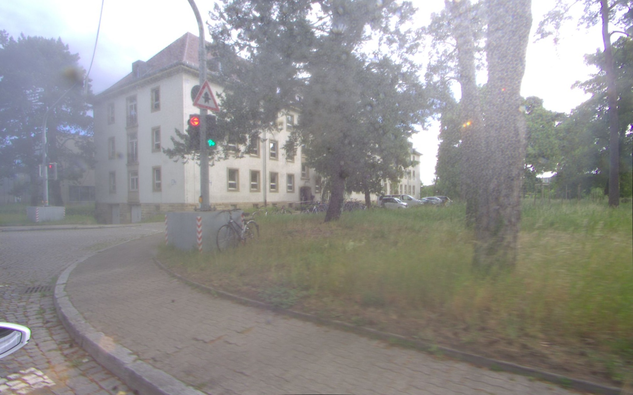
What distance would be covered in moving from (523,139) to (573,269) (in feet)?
5.46

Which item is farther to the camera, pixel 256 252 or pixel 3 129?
pixel 3 129

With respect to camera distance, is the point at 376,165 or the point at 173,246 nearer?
the point at 173,246

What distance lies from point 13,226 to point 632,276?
2407cm

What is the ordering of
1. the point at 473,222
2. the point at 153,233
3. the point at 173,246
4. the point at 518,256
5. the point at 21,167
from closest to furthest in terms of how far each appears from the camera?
the point at 518,256 → the point at 173,246 → the point at 473,222 → the point at 153,233 → the point at 21,167

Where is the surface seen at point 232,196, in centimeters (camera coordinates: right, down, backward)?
(-819, -67, -3132)

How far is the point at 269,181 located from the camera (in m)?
35.7

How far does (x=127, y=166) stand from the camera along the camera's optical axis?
3260cm

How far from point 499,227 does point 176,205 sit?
27.8 m

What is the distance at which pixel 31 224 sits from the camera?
18.4 metres

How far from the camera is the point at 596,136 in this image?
138 ft

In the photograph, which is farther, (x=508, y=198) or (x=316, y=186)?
(x=316, y=186)

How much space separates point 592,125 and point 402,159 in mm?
35255

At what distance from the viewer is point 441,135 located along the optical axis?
48.4 m

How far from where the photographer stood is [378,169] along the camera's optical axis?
1072 inches

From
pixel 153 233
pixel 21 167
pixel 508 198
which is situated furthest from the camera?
pixel 21 167

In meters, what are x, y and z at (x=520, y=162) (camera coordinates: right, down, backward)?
(2.67, -0.52, -4.25)

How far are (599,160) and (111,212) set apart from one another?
55.5 metres

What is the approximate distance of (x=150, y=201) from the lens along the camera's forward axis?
99.4ft

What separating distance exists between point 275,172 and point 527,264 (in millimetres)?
33593

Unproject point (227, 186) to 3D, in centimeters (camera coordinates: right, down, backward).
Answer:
(-848, -154, -3082)

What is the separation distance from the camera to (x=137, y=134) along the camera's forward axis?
33.3m

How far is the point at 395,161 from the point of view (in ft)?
92.2
